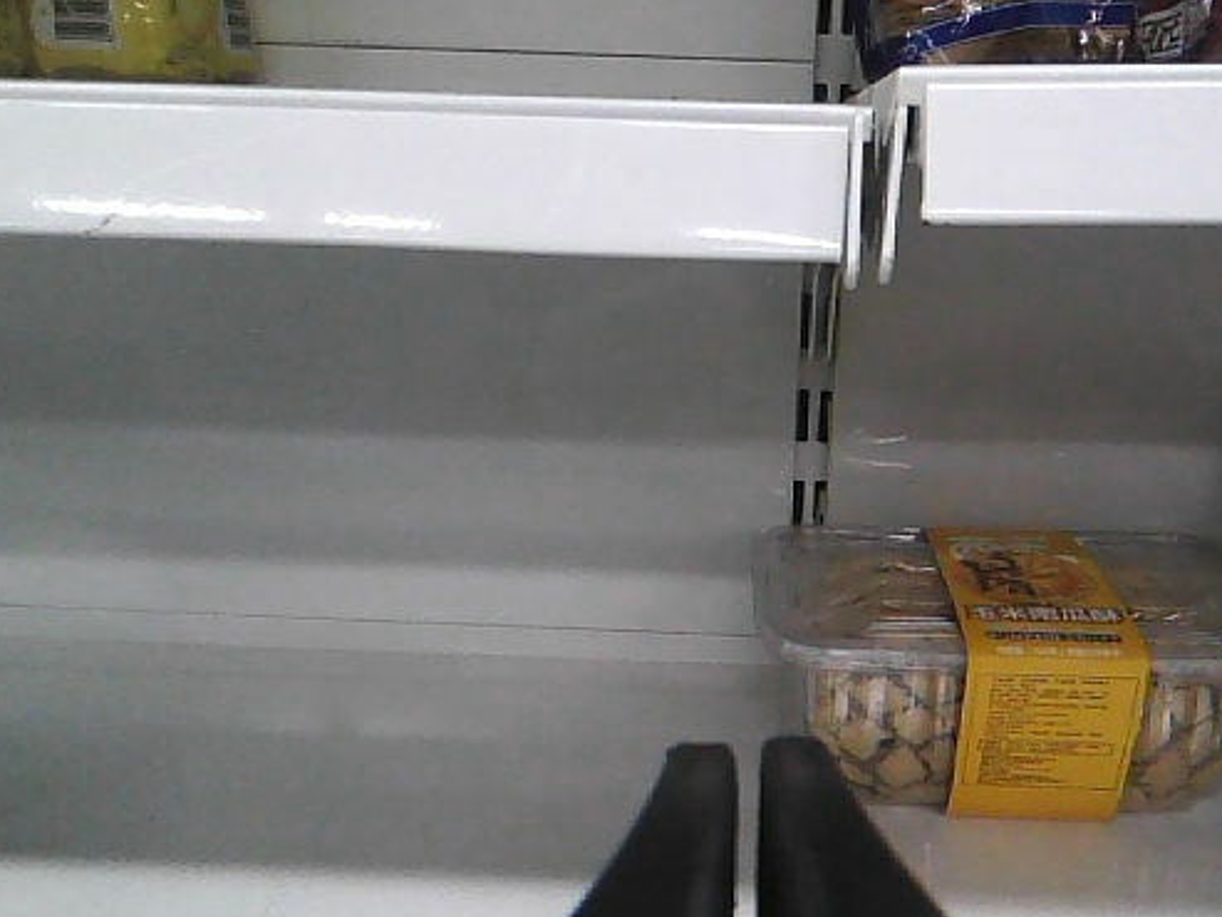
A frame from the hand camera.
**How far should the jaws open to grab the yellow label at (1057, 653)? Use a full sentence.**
The yellow label at (1057, 653) has a width of 7.3 cm.

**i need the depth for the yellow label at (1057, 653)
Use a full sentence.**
The yellow label at (1057, 653) appears at a camera distance of 49.7 cm.

